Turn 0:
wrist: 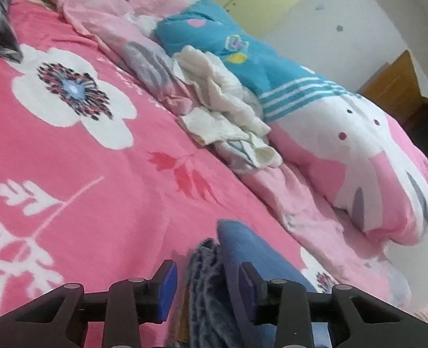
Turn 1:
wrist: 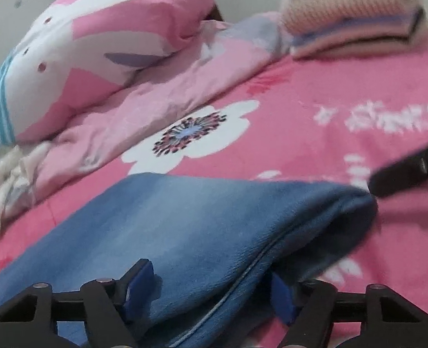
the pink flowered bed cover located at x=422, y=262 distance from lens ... 12.9cm
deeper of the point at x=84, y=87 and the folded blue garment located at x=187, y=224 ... The point at x=84, y=87
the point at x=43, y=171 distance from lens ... 51.1cm
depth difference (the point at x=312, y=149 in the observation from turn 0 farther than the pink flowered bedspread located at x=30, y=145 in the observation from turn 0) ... 53.0cm
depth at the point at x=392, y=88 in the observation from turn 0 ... 222.7cm
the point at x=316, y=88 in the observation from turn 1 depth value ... 42.7cm
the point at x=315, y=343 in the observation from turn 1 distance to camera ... 6.1cm
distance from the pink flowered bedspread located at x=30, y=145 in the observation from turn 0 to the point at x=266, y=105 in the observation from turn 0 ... 62.7cm
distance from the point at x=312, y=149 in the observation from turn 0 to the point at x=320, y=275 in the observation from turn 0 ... 33.4cm
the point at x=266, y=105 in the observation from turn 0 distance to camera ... 75.1cm
